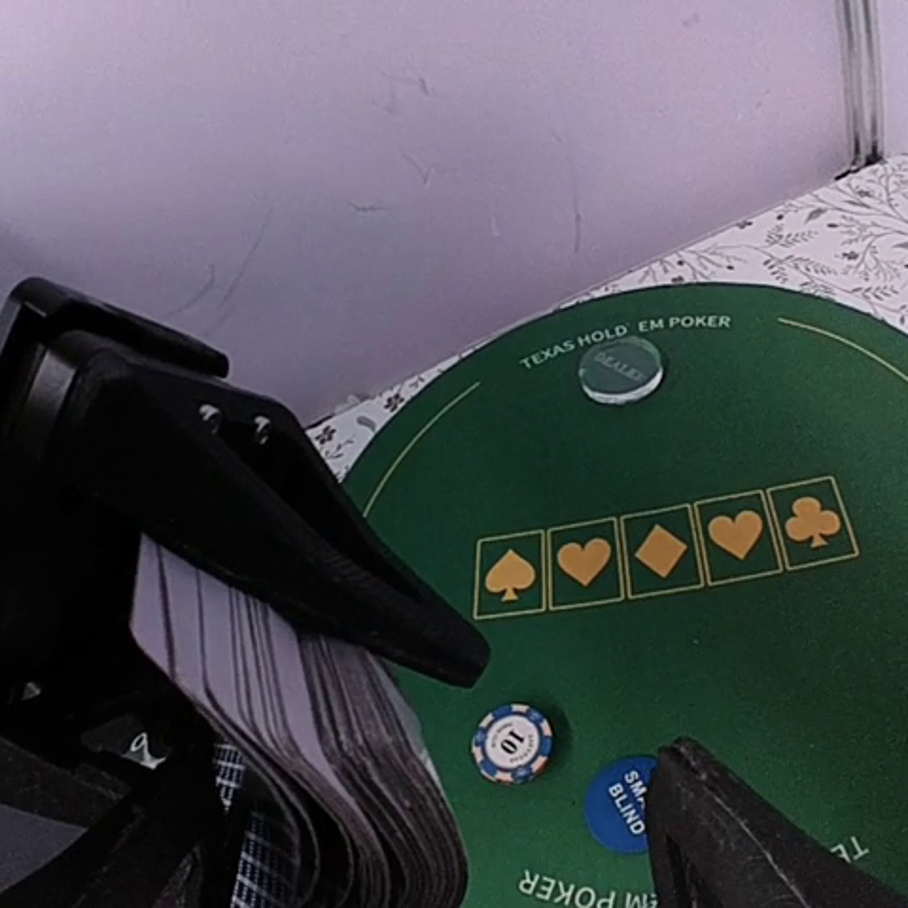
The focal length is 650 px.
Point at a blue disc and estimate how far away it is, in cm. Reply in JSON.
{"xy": [615, 808], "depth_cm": 26.4}
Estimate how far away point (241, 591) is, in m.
0.093
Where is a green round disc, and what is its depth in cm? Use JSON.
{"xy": [619, 369], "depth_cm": 44.2}
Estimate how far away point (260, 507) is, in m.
0.093
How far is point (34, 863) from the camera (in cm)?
35.3
